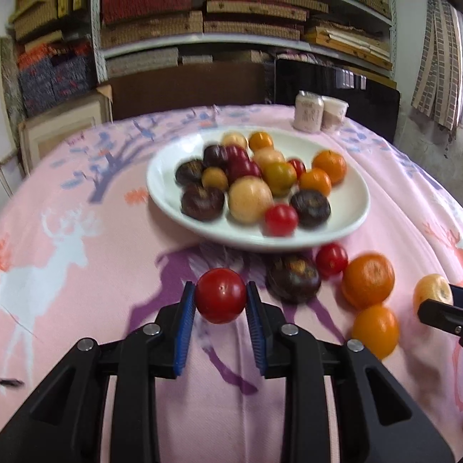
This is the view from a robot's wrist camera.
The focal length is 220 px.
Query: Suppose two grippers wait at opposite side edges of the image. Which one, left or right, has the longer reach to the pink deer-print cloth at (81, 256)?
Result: Right
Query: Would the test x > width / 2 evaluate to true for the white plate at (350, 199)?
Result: Yes
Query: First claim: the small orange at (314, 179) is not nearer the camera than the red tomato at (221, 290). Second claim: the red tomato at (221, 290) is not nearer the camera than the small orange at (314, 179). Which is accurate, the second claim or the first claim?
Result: The first claim
